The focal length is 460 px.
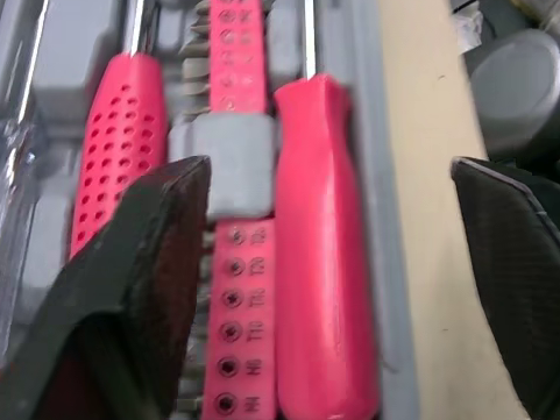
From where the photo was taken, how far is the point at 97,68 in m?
0.132

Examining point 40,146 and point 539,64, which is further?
point 539,64

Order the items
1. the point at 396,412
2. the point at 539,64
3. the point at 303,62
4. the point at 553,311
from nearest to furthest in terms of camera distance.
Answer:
the point at 553,311
the point at 396,412
the point at 303,62
the point at 539,64

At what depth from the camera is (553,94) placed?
267mm

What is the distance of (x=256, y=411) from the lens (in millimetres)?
99

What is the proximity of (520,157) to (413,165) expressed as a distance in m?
0.208

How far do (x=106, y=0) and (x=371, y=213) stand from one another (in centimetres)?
10.3

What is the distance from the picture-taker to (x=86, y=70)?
130mm

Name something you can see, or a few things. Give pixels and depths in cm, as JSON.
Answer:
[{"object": "bit strip", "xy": [240, 265], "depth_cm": 10.9}, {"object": "screwdriver", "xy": [326, 265], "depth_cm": 10.4}]

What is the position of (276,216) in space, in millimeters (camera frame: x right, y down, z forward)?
(-1, 2, 113)

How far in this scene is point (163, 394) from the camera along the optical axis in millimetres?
71

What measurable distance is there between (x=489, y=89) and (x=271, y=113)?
0.238 m

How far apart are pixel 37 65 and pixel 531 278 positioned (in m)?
0.135

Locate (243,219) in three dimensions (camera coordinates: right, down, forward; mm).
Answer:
(-9, 2, 114)

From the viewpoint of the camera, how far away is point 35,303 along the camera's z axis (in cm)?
11.4

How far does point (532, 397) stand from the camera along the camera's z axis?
0.068 metres

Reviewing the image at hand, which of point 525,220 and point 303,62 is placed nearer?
point 525,220

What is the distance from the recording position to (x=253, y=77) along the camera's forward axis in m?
0.129
